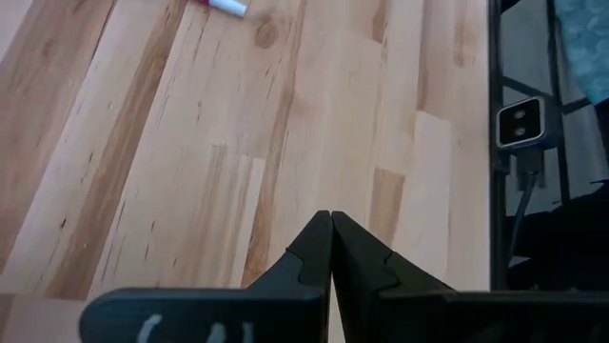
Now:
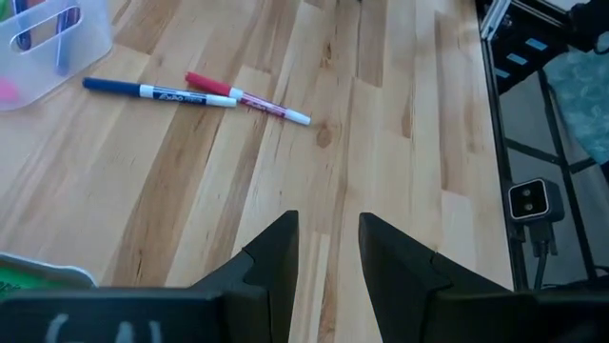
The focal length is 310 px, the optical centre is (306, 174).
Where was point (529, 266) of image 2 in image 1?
[510, 202]
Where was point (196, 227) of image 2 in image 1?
[74, 145]
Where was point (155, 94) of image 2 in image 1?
out of view
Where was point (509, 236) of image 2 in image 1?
[492, 168]
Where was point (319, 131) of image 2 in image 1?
[259, 25]
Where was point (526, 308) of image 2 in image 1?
on the gripper
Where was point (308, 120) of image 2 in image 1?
[244, 10]
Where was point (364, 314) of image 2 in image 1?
hidden
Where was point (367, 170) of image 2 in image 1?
[322, 80]
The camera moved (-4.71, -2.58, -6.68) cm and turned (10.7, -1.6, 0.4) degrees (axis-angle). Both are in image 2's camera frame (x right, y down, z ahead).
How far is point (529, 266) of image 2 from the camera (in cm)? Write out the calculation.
Same point in image 1: (510, 202)
Lens distortion: small
Corrected for the turn = (510, 202) rotated by (-10.7, 1.6, -0.4) degrees = (531, 262)
Parallax in y = 262 - 266 = -4 px, too small to triangulate
Depth by eye ≈ 35.8 cm
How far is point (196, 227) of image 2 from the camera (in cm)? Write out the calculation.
Same point in image 1: (74, 145)
Lens distortion: small
Corrected for the turn = (74, 145) rotated by (-10.7, 1.6, -0.4) degrees = (87, 205)
Parallax in x = 87 - 196 = -109 px
Pixels from centre = 87 - 306 = -219 px
Depth = (focal length * move right - pixels from centre * move ahead) / parallax = (310 * (-4.71) - (-219) * (-6.68)) / (-109) = (-1460.1 - 1462.92) / (-109) = -2923.02 / (-109) = 26.8 cm
